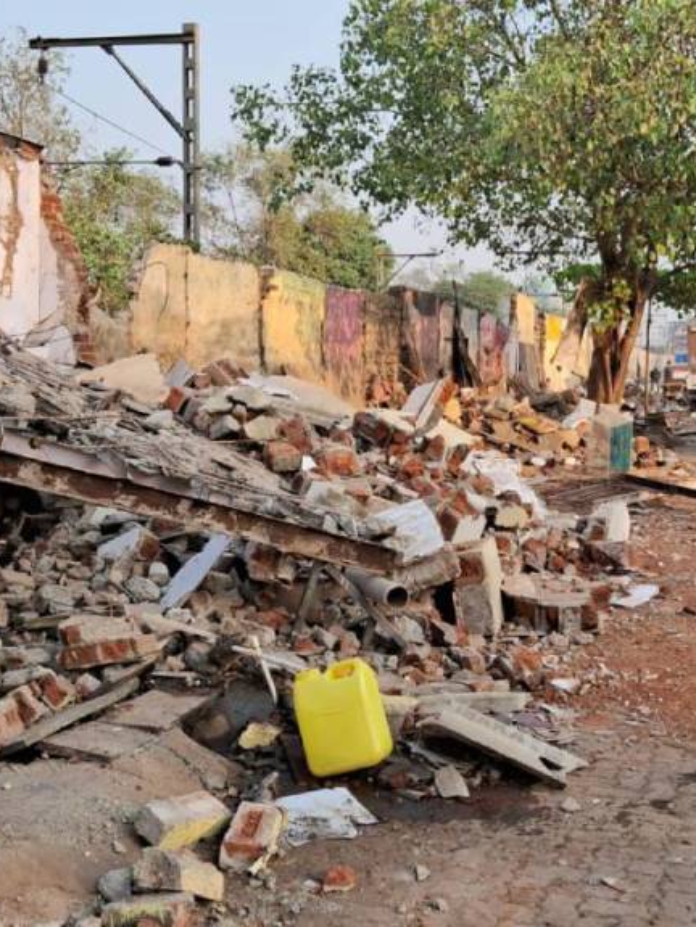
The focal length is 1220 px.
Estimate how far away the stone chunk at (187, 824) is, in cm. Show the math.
Opposite edges: (134, 831), (231, 812)
Actual size ≈ 33.5 cm
Apparent size = sqrt((231 - 134)^2 + (831 - 812)^2) = 99 px
Depth = focal length * actual size / apparent size = 1220 * 33.5 / 99 = 412.8 cm
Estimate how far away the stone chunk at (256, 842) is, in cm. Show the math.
Opposite edges: (251, 801), (251, 874)
Actual size ≈ 23.9 cm
Apparent size = 874 - 801 = 73 px
Depth = focal length * actual size / apparent size = 1220 * 23.9 / 73 = 399.4 cm
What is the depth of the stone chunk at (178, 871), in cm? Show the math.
Opposite edges: (132, 868), (225, 880)
Actual size ≈ 28.1 cm
Apparent size = sqrt((225 - 132)^2 + (880 - 868)^2) = 94 px
Depth = focal length * actual size / apparent size = 1220 * 28.1 / 94 = 364.7 cm
